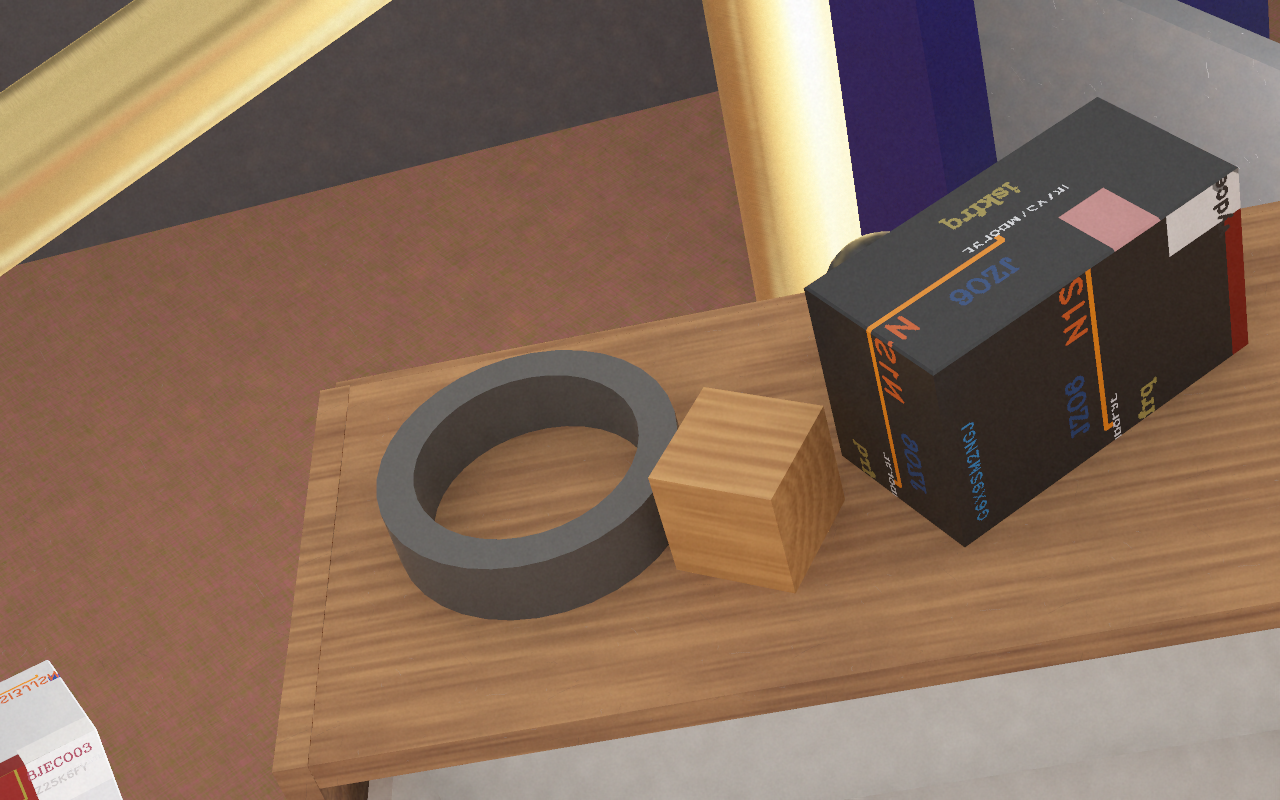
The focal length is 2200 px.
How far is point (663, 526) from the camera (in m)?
0.685
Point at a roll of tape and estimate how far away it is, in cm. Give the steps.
Position in the image: (501, 416)
Opposite edges: (390, 536), (672, 437)
Apparent span = sqrt((672 - 390)^2 + (536 - 437)^2) = 299 px
Physical span ≈ 9.6 cm
Depth = focal length * physical span / apparent span = 2200 * 9.6 / 299 = 70.6 cm
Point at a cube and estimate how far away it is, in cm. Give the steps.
Position in the image: (748, 488)
Opposite edges: (728, 579), (764, 397)
Apparent span = sqrt((764 - 728)^2 + (579 - 397)^2) = 186 px
Physical span ≈ 5.8 cm
Depth = focal length * physical span / apparent span = 2200 * 5.8 / 186 = 68.6 cm
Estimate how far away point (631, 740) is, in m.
0.742
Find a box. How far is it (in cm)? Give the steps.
Position in the image: (1032, 316)
Opposite edges: (841, 448), (1235, 166)
Apparent span = sqrt((1235 - 841)^2 + (448 - 166)^2) = 485 px
Physical span ≈ 15.0 cm
Depth = focal length * physical span / apparent span = 2200 * 15.0 / 485 = 68.0 cm
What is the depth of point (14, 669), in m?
2.762
